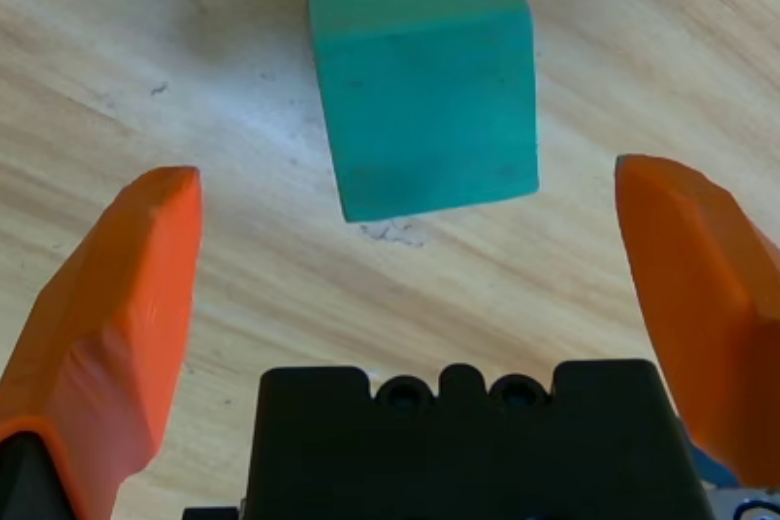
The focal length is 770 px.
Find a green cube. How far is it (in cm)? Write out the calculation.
Position in the image: (423, 45)
Opposite edges: (323, 102), (534, 69)
Size in the image = √((534 - 323)² + (102 - 69)²) = 214 px
Actual size ≈ 4.0 cm
Distance = focal length · actual size / size in the image = 770 · 4.0 / 214 = 14.4 cm
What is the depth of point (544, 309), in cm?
22.1
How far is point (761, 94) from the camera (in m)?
0.194
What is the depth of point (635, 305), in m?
0.222
